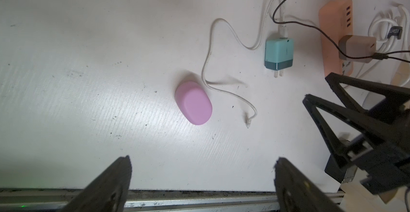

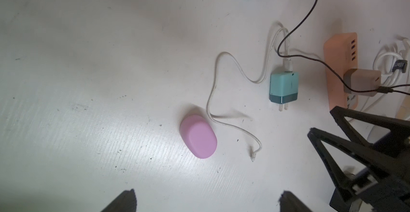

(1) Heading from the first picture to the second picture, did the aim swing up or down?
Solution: up
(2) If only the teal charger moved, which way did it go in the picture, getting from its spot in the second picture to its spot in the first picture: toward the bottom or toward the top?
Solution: toward the top
